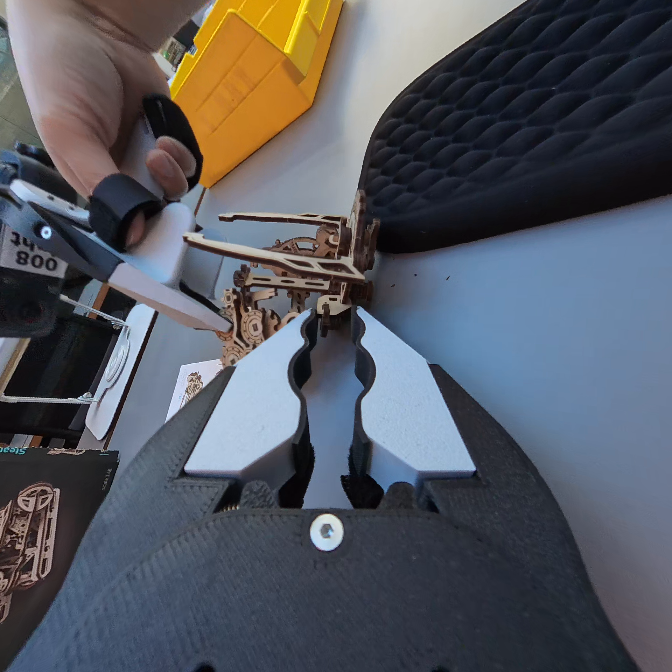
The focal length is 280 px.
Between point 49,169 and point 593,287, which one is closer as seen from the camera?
point 593,287

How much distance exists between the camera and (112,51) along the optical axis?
0.15m

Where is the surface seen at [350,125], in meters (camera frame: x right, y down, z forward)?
(0.013, -0.189, 0.253)

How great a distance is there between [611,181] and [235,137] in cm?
41.7

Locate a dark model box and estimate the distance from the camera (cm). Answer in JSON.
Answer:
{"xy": [36, 527], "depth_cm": 28.8}

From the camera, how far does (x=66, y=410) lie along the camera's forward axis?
1.10 m

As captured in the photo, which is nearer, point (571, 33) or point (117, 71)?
point (571, 33)

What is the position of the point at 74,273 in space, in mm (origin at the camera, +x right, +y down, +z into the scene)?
(-1638, -389, 1766)

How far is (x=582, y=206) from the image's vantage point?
108mm

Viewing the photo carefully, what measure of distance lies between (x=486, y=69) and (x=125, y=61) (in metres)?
0.19

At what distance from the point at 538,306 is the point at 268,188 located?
31.2 cm

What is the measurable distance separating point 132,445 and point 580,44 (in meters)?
0.48

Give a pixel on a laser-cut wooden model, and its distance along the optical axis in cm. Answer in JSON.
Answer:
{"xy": [291, 261], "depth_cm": 12.5}

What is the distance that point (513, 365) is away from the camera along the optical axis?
11.1cm

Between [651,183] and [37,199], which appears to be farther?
[37,199]

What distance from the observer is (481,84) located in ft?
0.48

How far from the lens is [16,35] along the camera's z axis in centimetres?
13.3

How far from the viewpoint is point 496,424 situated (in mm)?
74

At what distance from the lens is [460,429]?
2.86 inches

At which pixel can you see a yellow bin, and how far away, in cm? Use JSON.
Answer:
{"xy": [247, 91], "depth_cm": 31.0}

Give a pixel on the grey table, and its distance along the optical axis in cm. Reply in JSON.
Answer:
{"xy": [509, 345], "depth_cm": 11.4}

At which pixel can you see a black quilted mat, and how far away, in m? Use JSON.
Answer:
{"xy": [527, 127], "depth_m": 0.120}
